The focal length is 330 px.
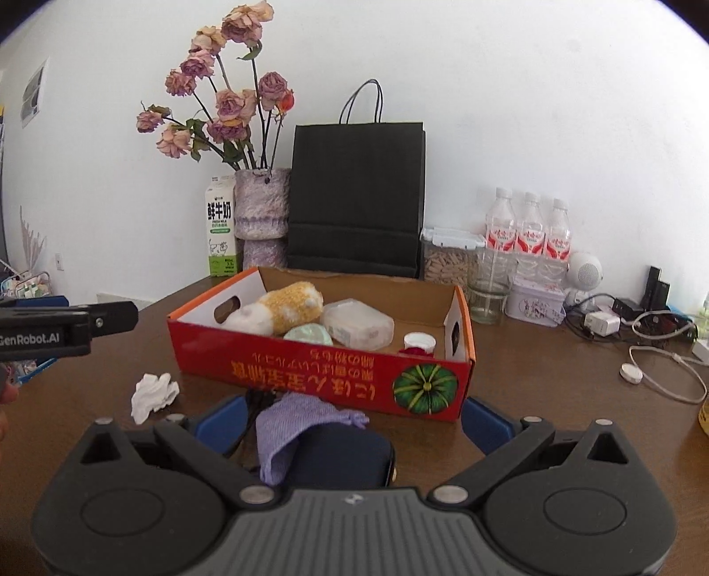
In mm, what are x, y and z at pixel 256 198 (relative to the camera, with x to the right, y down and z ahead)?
(-196, -240, 601)

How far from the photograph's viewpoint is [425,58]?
51.1cm

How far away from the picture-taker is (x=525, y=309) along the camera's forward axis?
0.531 m

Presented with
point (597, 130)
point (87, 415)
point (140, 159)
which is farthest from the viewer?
point (140, 159)

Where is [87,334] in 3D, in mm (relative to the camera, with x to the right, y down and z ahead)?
(-141, 8, 131)

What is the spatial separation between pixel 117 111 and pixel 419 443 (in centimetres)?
127.1

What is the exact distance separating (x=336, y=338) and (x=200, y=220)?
604 millimetres

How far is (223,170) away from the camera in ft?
2.371

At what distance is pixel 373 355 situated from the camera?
284 millimetres

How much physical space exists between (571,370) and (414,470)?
29.1 centimetres

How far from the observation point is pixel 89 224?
3.070ft

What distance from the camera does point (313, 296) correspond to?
1.347 ft

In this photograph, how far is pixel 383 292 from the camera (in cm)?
49.8

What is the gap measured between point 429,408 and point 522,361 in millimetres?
196

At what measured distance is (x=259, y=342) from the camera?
0.305 meters

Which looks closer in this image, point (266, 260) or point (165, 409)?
point (165, 409)

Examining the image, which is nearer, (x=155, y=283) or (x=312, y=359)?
(x=312, y=359)

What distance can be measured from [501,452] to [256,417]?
26.3cm

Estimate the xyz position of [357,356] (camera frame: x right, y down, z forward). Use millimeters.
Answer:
(1, 31, 288)

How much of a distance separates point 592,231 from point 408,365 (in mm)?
579

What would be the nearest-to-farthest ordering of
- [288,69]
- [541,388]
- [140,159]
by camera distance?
[541,388] < [288,69] < [140,159]

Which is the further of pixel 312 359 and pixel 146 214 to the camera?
pixel 146 214

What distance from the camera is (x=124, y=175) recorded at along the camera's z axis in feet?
2.658
